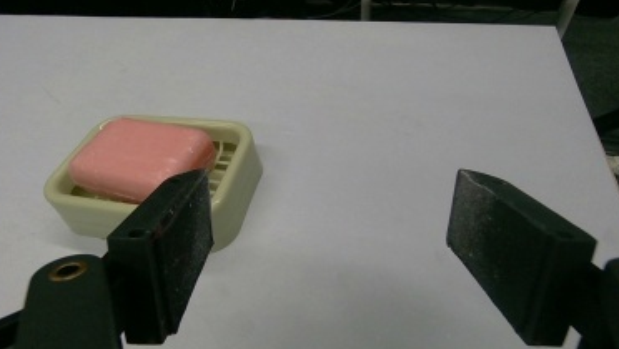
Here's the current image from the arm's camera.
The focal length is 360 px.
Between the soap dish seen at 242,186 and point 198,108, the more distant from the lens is point 198,108.
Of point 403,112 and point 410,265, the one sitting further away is point 403,112.
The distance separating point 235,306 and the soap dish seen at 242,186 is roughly three inches.
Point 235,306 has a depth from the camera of eight inches.
